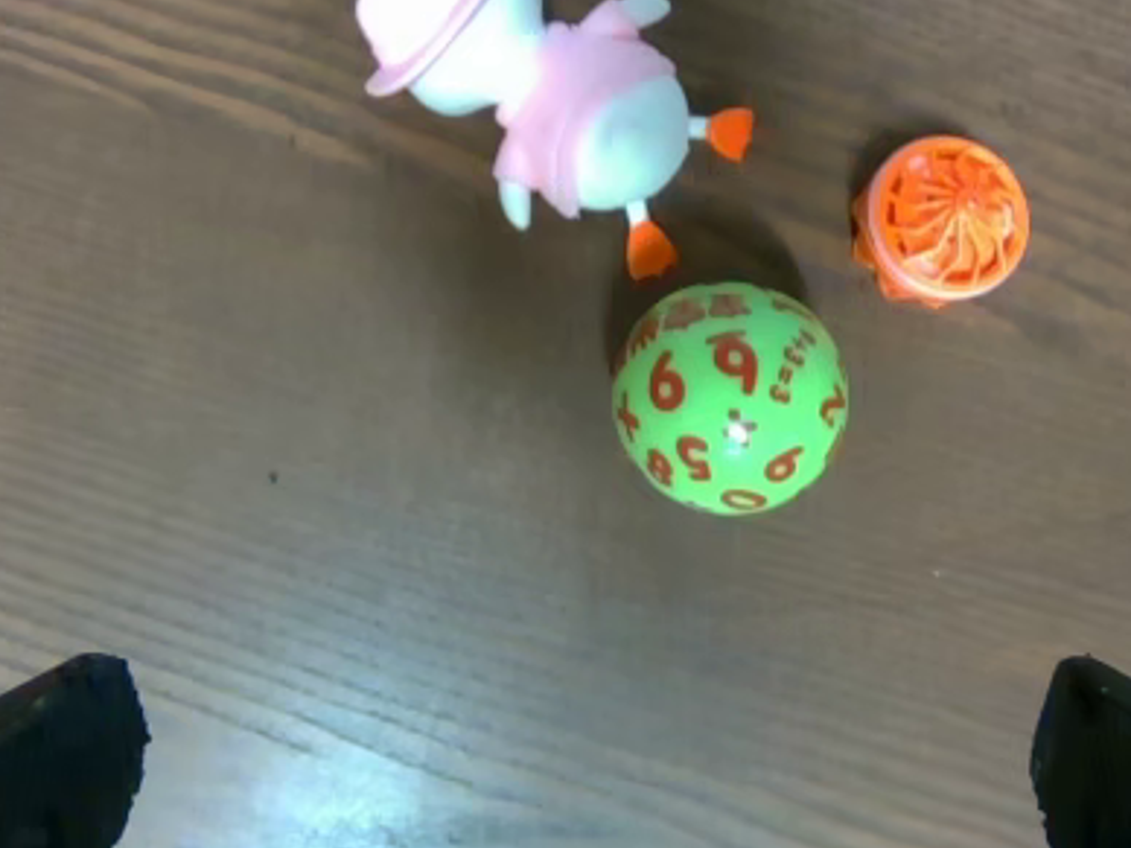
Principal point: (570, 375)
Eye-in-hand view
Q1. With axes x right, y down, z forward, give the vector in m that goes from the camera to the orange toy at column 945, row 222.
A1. [0.117, -0.048, 0.296]

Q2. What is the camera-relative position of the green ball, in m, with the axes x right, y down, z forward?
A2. [0.040, 0.004, 0.243]

